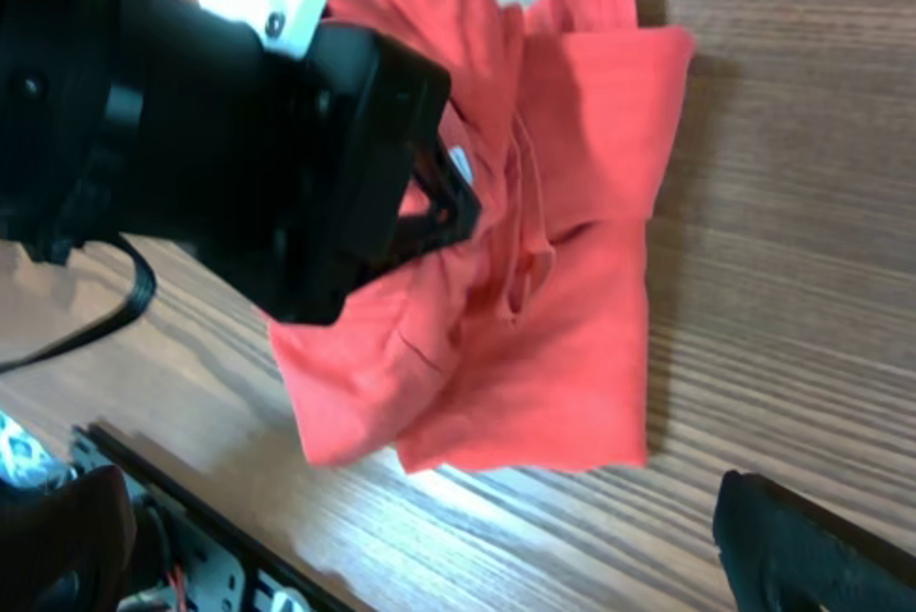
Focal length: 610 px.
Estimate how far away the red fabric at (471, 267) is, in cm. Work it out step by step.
Physical span ≈ 21.9 cm
Opposite edges: (449, 464), (502, 7)
Span in pixels = sqrt((502 - 449)^2 + (464 - 7)^2) = 460 px
Distance = focal length * physical span / span in pixels = 610 * 21.9 / 460 = 29.0 cm
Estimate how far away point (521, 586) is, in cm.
31.5
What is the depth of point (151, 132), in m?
0.120
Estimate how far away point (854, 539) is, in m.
0.069
